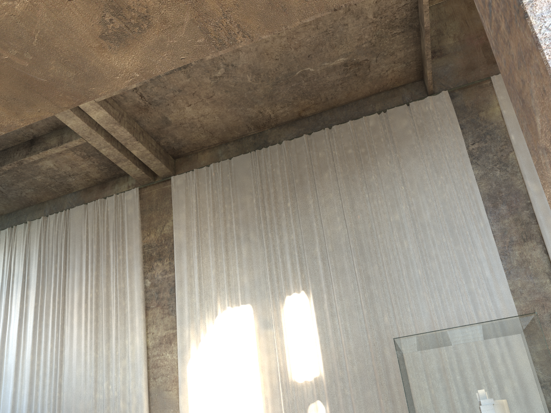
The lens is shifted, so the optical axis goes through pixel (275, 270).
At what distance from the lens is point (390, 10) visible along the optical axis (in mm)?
9961

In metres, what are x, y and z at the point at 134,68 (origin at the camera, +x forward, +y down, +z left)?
(3.58, -1.53, 1.07)

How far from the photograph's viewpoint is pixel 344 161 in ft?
39.0

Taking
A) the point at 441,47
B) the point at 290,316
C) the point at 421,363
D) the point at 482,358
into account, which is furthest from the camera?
the point at 421,363

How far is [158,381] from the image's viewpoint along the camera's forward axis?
11903mm

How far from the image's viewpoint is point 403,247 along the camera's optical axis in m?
10.7

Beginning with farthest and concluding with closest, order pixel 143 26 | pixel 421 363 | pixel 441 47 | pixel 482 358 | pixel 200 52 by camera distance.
pixel 421 363, pixel 482 358, pixel 441 47, pixel 200 52, pixel 143 26

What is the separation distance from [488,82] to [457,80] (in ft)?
2.31

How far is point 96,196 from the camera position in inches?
573

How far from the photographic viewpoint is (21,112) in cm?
387

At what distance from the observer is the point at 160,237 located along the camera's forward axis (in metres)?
13.3

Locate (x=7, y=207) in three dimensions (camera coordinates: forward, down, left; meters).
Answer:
(15.32, -2.03, 8.67)

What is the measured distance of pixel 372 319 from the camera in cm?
1047

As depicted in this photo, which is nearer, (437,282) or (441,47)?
(437,282)

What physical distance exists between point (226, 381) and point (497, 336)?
4266 centimetres

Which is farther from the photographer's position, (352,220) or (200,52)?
(352,220)

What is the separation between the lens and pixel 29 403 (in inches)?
504

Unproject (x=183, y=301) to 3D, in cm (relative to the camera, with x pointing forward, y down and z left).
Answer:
(1219, 80, 237)

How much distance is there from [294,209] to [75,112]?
5.64 meters

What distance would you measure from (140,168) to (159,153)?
0.72 metres

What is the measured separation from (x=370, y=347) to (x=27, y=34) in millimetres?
8640

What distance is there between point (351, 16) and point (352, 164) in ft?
10.8

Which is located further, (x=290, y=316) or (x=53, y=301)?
(x=53, y=301)
